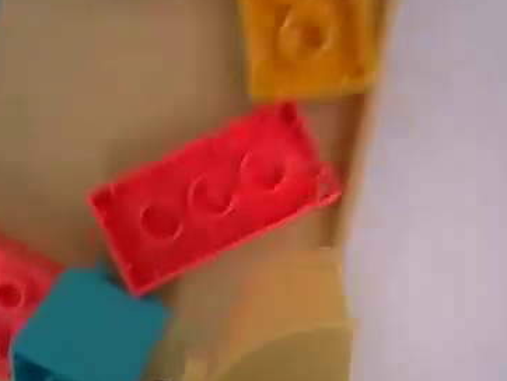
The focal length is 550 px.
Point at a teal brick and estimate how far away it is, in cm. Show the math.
Pixel: (81, 352)
Endpoints: (31, 318), (141, 377)
Apparent size = √((141 - 31)² + (377 - 318)²) = 125 px
Real size ≈ 3.2 cm
Distance from the camera = focal length × real size / apparent size = 550 × 3.2 / 125 = 14.1 cm
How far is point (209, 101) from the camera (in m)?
0.164
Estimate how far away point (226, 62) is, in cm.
16.4
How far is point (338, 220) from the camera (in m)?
0.163
